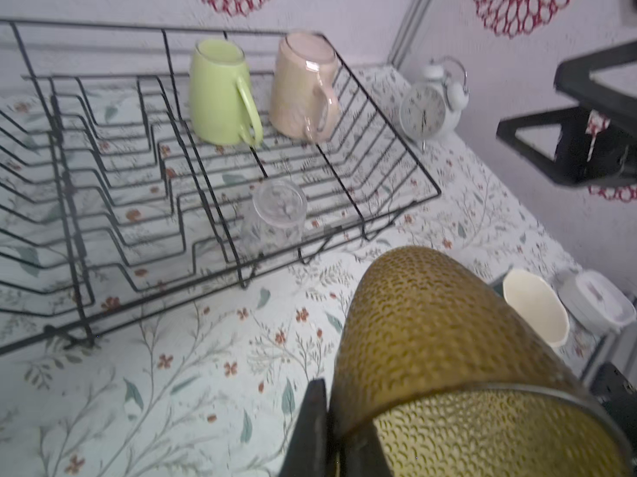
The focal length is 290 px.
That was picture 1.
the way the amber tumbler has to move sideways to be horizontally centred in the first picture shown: left.
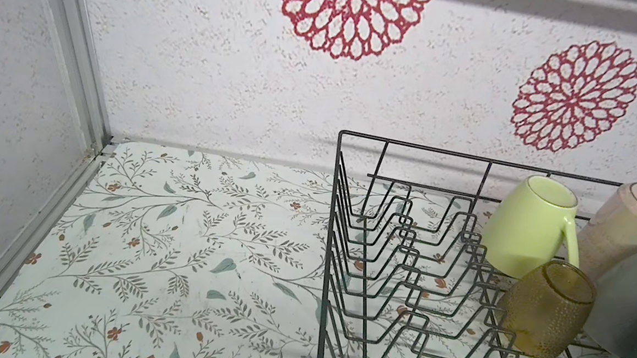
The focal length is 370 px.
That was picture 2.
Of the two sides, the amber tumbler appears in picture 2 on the right.
